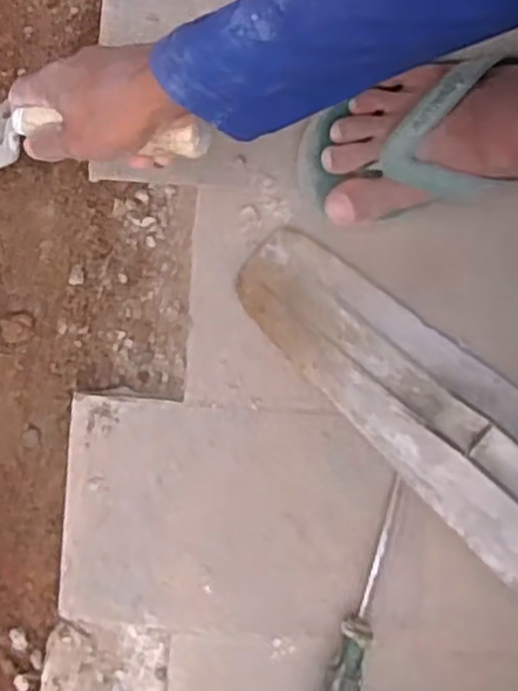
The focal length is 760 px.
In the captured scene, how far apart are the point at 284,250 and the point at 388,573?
0.755 ft

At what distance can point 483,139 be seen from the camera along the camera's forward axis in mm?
499

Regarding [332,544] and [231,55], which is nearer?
[231,55]

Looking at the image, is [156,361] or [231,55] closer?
[231,55]

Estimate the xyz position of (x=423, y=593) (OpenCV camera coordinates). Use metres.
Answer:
(0.106, 0.159, 0.601)

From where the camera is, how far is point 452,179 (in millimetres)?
508

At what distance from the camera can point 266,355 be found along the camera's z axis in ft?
1.84

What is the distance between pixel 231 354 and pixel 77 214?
15.4 centimetres

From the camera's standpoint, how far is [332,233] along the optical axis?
0.55 meters

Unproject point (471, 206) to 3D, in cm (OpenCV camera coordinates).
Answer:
(14.7, -10.0, 55.6)

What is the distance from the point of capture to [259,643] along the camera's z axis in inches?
23.38

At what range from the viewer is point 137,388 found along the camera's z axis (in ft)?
1.91

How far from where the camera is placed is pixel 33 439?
0.59 meters

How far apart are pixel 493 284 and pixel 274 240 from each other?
15.6 centimetres

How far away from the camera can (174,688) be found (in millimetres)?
594

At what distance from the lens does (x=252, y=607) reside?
586mm

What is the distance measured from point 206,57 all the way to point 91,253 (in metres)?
0.24

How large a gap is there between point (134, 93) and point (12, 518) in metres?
0.35

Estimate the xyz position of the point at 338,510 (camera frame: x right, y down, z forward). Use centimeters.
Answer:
(5.0, 10.7, 58.7)

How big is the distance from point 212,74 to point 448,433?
0.29 metres

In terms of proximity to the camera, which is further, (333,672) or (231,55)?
(333,672)
